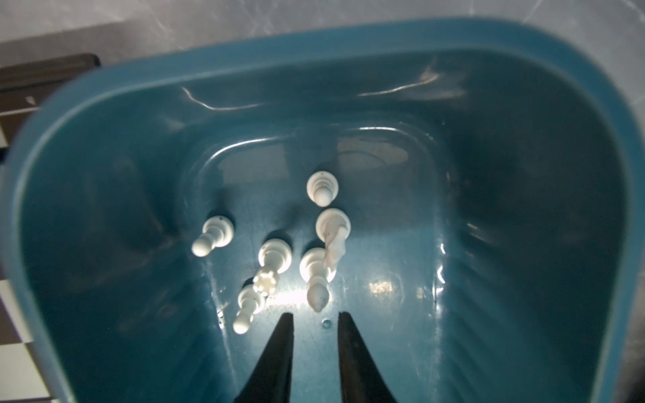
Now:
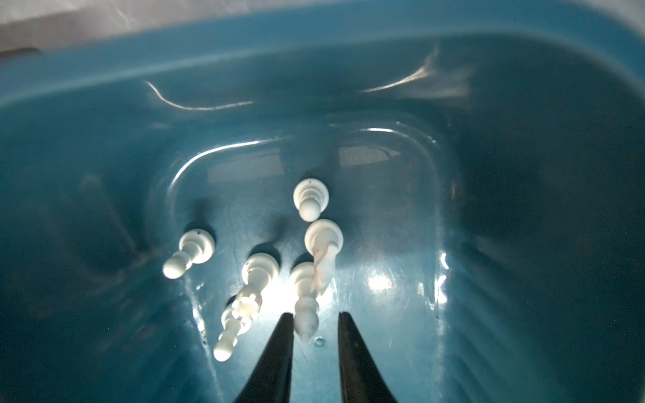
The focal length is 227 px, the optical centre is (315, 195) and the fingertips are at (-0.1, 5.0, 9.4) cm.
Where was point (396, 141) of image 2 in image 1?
[398, 138]
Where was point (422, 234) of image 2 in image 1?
[422, 223]
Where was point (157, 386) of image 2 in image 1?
[178, 360]
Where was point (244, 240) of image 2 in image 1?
[260, 227]
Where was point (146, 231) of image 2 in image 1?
[173, 216]
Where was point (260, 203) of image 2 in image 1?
[276, 193]
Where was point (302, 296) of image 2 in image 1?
[314, 276]
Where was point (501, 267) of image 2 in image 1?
[493, 251]
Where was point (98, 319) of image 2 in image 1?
[128, 296]
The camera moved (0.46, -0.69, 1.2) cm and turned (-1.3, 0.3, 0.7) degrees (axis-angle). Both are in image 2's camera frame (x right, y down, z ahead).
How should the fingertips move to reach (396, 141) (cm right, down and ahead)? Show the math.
In image 1: (398, 138)
Lens distortion: small
With the camera's turn undone = (398, 138) rotated by (1.3, -0.3, -0.7) degrees = (396, 132)
Disparity in y = 132 - 141 = -9 px, too small to triangulate
Depth ≈ 9.6 cm
Right of the camera ≈ 3.4 cm
Down from the camera ≈ -2.1 cm
From the fingertips = (right, down, depth) - fingertips = (3.4, -2.1, 9.6) - (-0.1, 5.0, 9.4) = (3.5, -7.1, 0.2) cm
Between the fingers? no
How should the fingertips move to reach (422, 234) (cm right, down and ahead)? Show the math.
In image 1: (422, 223)
Lens distortion: small
With the camera's turn undone = (422, 223) rotated by (1.3, -0.3, -0.7) degrees = (421, 216)
Disparity in y = 216 - 234 = -18 px
Pixels from centre = 216 - 195 = 21 px
Depth = (focal length · move down - pixels from centre · move ahead) / disparity = (227 · (-0.69) - 21 · 1.2) / (-18) = (-156.63 - 25.2) / (-18) = -181.83 / (-18) = 10.1 cm
Right of the camera = (x - centre x) · depth / focal length = (422 - 315) · 10.1 / 227 = 4.8 cm
Down from the camera = (y - centre y) · depth / focal length = (234 - 195) · 10.1 / 227 = 1.7 cm
From the fingertips = (right, down, depth) - fingertips = (4.8, 1.7, 10.1) - (-0.1, 5.0, 9.4) = (4.9, -3.3, 0.7) cm
Between the fingers? no
